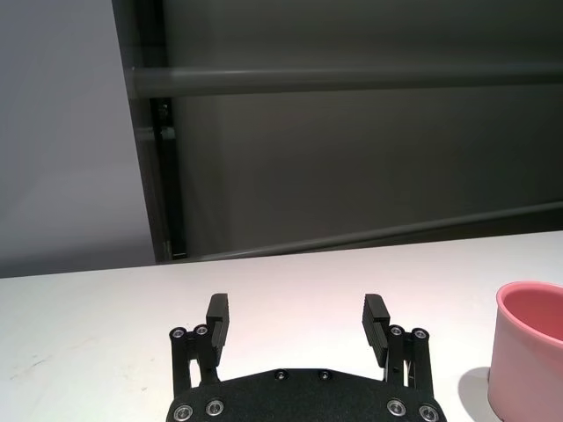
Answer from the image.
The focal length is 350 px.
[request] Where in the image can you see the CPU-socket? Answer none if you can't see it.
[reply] none
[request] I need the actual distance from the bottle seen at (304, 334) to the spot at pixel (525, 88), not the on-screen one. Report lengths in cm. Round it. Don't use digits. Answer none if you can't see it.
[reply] none
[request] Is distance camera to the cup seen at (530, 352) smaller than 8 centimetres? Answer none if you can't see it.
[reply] No
